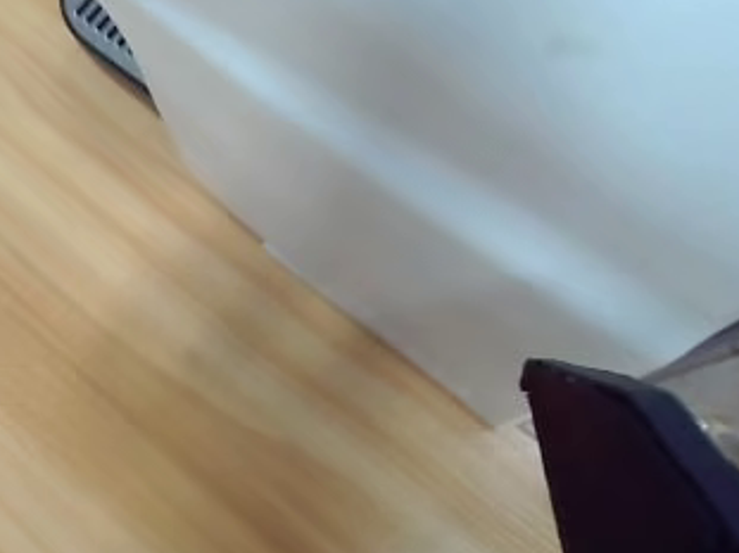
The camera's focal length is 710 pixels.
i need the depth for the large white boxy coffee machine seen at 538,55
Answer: Its depth is about 12.2 centimetres.
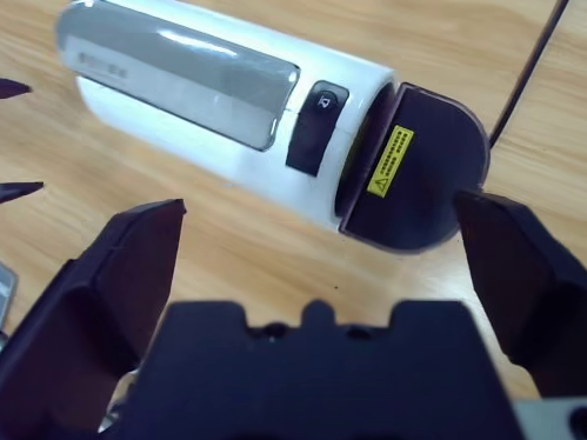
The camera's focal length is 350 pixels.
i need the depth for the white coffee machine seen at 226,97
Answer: Its depth is about 19.6 centimetres.
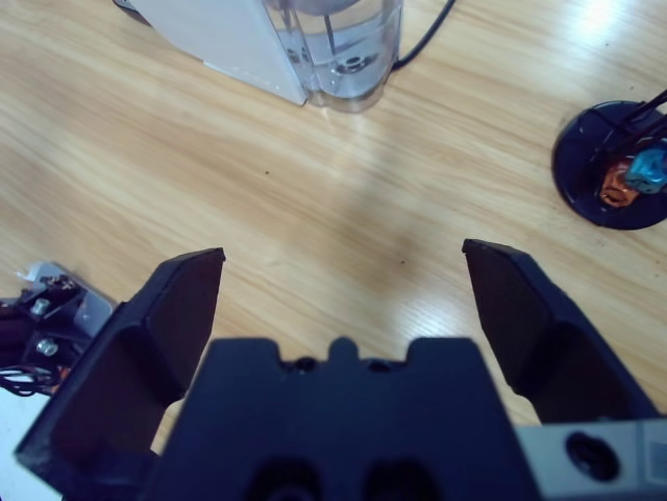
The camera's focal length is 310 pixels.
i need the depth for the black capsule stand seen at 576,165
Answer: Its depth is about 25.8 centimetres.
